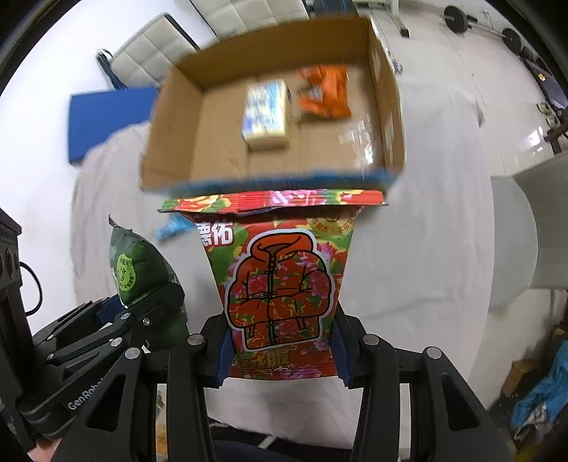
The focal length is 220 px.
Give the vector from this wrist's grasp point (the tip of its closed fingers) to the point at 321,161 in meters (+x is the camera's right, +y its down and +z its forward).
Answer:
(0.053, -0.145, 0.156)

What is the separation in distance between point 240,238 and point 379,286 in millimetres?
240

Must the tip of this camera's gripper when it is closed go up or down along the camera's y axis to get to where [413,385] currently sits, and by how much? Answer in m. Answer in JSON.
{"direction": "down", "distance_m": 0.019}

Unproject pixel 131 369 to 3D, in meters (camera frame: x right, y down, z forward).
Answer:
(-0.053, 0.045, 0.053)

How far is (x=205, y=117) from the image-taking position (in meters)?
0.345

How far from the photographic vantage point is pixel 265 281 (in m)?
0.085

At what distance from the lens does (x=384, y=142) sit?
23.8 cm

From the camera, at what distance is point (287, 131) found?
277 mm

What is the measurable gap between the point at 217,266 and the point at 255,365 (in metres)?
0.058

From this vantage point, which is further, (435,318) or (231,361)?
(435,318)

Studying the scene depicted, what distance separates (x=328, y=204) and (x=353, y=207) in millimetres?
10

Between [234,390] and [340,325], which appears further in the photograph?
[234,390]

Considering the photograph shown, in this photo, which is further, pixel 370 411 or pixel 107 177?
pixel 107 177

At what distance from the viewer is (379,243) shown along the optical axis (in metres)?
0.265

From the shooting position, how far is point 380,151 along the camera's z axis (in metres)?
0.257

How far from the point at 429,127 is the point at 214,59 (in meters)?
0.360

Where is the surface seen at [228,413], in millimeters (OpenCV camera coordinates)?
(-109, 347, 327)

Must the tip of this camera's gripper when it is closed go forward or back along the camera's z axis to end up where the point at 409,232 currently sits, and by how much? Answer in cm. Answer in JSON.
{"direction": "forward", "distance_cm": 12.3}

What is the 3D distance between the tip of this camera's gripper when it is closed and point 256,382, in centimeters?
27.5

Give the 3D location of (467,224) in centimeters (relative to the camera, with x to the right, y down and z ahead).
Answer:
(25.8, -2.2, 22.5)

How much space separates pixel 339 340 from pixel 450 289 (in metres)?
0.258

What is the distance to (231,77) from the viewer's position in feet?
1.030

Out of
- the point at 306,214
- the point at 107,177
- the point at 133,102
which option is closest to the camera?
the point at 306,214

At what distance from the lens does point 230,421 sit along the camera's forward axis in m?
0.327

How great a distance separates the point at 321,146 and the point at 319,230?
245 mm

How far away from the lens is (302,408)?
28.6 cm

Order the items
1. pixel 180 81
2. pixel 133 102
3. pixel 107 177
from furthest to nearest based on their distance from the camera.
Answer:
pixel 133 102, pixel 107 177, pixel 180 81
